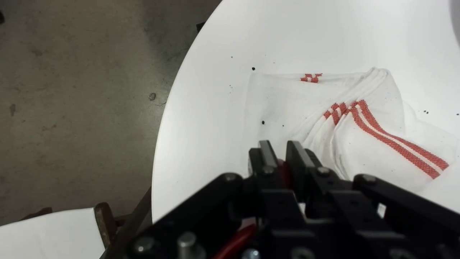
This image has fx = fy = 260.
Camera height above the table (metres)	0.383
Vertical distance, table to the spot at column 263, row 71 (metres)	0.000
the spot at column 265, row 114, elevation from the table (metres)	0.024
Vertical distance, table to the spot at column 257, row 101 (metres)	0.027
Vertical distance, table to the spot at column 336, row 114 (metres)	0.035
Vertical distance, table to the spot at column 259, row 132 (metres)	0.024
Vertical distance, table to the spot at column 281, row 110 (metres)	0.018
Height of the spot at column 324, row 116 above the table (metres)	0.036
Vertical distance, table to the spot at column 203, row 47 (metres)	0.000
